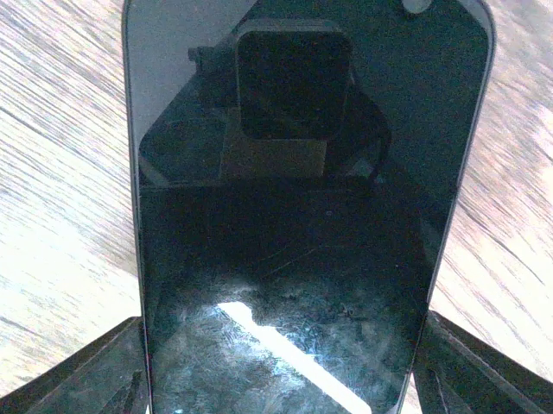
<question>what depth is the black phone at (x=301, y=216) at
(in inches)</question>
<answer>3 inches.</answer>
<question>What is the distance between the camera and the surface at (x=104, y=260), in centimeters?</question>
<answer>10 centimeters.</answer>
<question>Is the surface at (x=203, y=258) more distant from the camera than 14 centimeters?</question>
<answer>No.</answer>
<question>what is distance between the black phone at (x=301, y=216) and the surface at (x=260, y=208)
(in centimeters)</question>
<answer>1 centimeter.</answer>
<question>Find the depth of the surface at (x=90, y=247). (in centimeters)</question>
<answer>10 centimeters.</answer>
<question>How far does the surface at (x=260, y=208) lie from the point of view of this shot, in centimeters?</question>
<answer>7 centimeters.</answer>
